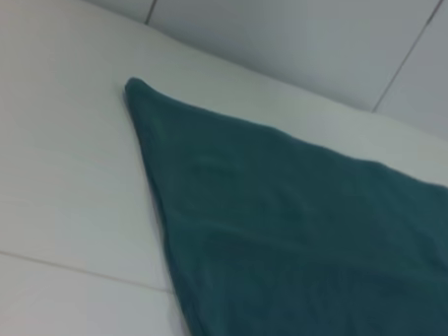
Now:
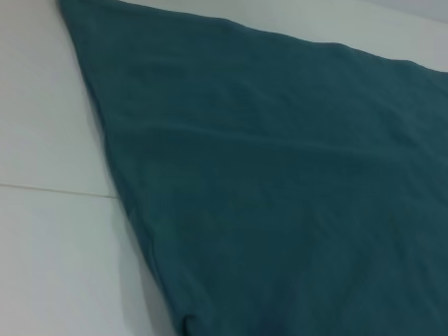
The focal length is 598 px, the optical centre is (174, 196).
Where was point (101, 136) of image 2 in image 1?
[161, 231]
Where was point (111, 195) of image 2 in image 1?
[169, 290]
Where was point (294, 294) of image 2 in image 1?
out of view
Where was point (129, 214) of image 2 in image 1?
[185, 311]
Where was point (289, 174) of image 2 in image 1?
[332, 288]
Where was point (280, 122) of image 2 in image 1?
[323, 235]
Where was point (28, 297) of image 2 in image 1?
out of view
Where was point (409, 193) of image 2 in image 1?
[444, 320]
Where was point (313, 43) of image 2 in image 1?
[354, 160]
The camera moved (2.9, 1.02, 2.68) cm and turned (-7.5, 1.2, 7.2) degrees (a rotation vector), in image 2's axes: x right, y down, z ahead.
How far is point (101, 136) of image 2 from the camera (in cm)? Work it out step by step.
Same point in image 1: (161, 231)
Lens distortion: small
With the camera's turn undone = (161, 231) rotated by (7.5, -1.2, -7.2) degrees = (148, 155)
Parallax in x = 148 − 101 = 47 px
Pixels from centre = 148 − 174 = -26 px
Depth = (focal length × move right − pixels from centre × move ahead) / parallax = (598 × 2.9 − (-26) × 2.68) / 47 = (1734.2 − (-69.68)) / 47 = 1803.88 / 47 = 38.4 cm
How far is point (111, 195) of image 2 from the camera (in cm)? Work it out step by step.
Same point in image 1: (169, 290)
Lens distortion: small
With the camera's turn undone = (169, 290) rotated by (7.5, -1.2, -7.2) degrees = (163, 212)
Parallax in x = 163 − 111 = 52 px
Pixels from centre = 163 − 174 = -11 px
Depth = (focal length × move right − pixels from centre × move ahead) / parallax = (598 × 2.9 − (-11) × 2.68) / 52 = (1734.2 − (-29.48)) / 52 = 1763.68 / 52 = 33.9 cm
